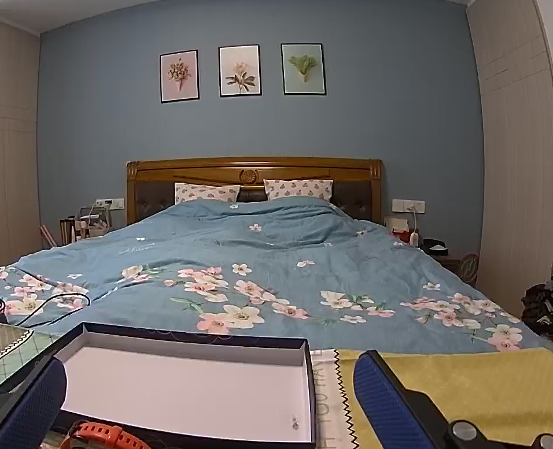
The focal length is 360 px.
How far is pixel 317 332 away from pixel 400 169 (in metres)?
2.040

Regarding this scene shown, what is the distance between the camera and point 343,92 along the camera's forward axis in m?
2.398

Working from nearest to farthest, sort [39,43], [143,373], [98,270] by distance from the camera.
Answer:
[143,373]
[98,270]
[39,43]

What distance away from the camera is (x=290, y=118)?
2.442 metres

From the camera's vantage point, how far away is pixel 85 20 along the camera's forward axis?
2406 mm

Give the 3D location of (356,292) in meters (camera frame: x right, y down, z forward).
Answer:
(0.239, 0.192, 1.014)

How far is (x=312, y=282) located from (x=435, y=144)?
186.9 cm

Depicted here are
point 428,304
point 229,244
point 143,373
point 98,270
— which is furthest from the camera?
point 229,244

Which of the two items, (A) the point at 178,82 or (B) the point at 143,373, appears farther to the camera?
(A) the point at 178,82

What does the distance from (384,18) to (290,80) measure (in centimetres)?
94.1

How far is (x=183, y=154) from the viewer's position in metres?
2.511

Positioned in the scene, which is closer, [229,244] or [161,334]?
[161,334]

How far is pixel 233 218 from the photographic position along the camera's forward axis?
2054mm

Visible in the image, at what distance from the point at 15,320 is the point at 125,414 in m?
0.612

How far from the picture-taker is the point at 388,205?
2463 millimetres

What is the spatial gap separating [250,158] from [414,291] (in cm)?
169.2

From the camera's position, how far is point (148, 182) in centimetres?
244.9

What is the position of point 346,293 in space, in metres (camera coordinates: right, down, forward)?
(0.207, 0.193, 1.003)

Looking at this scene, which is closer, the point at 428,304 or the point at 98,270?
the point at 428,304

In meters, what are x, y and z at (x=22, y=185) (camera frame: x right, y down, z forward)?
(-2.062, -0.382, 2.385)

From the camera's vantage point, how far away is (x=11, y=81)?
2.143m

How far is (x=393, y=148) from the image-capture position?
2.425m

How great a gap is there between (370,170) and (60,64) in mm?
2686
